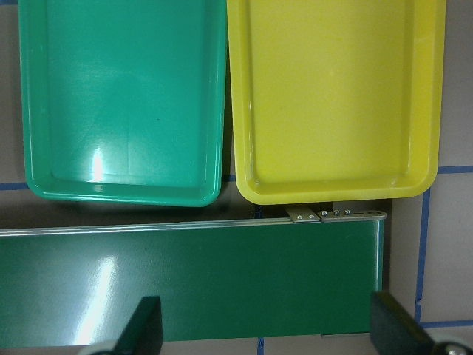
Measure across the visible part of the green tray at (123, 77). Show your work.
Physical span ≈ 24.8 cm
Opposite edges: (23, 103), (222, 103)
Span in pixels = 222 - 23 = 199 px
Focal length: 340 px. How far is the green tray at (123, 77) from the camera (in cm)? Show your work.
Depth = focal length * physical span / span in pixels = 340 * 24.8 / 199 = 42.4 cm
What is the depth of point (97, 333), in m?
0.43
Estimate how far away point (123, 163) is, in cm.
46.5
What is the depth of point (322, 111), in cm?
45.8
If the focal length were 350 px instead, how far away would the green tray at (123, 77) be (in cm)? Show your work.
Depth = focal length * physical span / span in pixels = 350 * 24.8 / 199 = 43.6 cm
